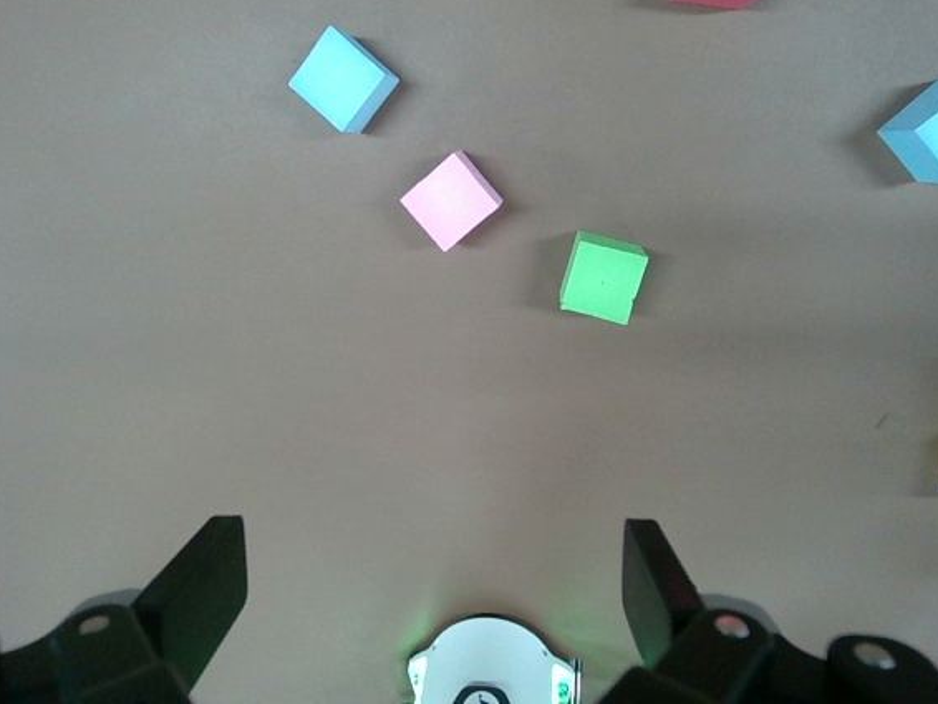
After turning the printed photo 360 degrees, which side of the pink block at (453, 199) is the green block at (607, 269) on, right or left?
Answer:
Right
If the arm must approach the green block at (607, 269) from the side without crossing over the pink block at (453, 199) in the image, should it come from the right or left?
Answer:
Right
